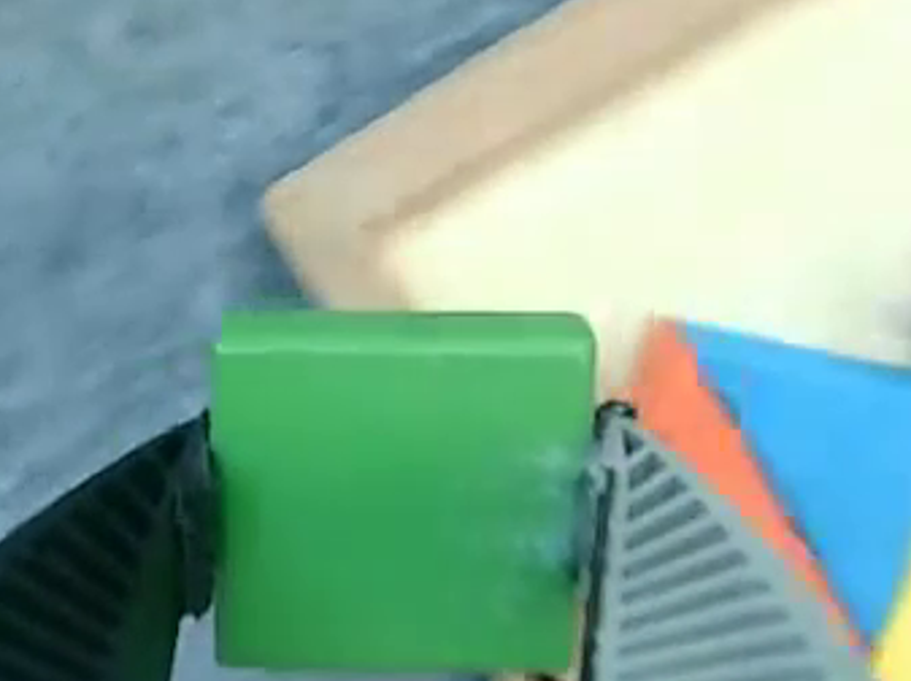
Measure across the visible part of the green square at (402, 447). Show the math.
Actual size ≈ 3.9 cm
Edge pixels: (402, 314), (402, 668)
Size in pixels = 668 - 314 = 354 px
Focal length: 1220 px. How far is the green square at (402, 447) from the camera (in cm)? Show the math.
Depth = focal length * actual size / size in pixels = 1220 * 3.9 / 354 = 13.4 cm
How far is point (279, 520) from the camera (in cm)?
12.7
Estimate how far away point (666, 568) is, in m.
0.101
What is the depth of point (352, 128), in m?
0.149
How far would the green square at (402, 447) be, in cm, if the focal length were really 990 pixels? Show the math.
Depth = focal length * actual size / size in pixels = 990 * 3.9 / 354 = 10.9 cm
